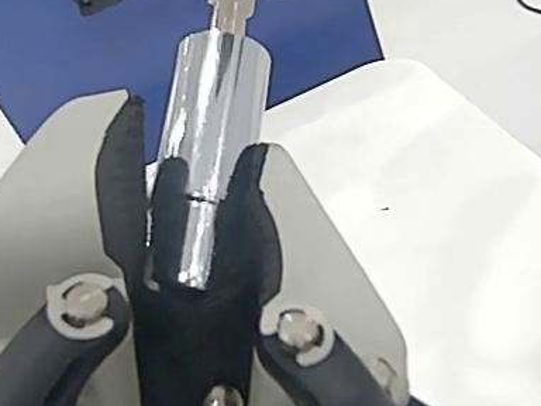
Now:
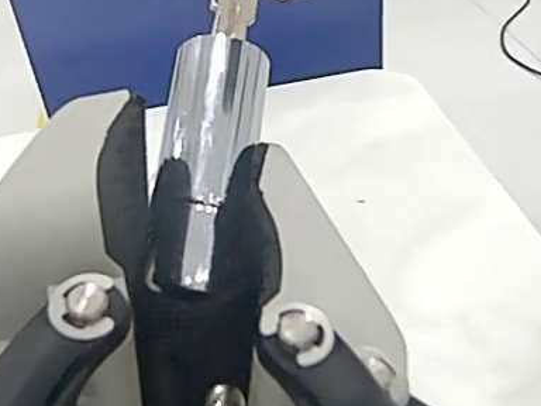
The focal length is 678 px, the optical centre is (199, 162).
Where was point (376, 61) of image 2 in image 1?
[376, 53]
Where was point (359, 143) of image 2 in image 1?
[371, 143]
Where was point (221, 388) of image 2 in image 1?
moved
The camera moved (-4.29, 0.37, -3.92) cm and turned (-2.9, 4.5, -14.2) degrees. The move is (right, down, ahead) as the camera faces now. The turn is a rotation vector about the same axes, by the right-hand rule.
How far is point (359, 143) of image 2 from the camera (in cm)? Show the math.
In image 1: (371, 143)
Lens distortion: small
Corrected for the turn = (371, 143) rotated by (2.9, -4.5, 14.2) degrees = (320, 145)
Shift in x = 320 - 359 = -39 px
Pixels from centre = 320 - 199 = 121 px
Depth = (focal length · move right - pixels from centre · move ahead) / shift = (678 · (-4.29) - 121 · (-3.92)) / (-39) = (-2908.62 - (-474.32)) / (-39) = -2434.3 / (-39) = 62.4 cm
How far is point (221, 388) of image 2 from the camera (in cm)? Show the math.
In image 1: it moved, so can't triangulate
Estimated depth ≈ 10.8 cm
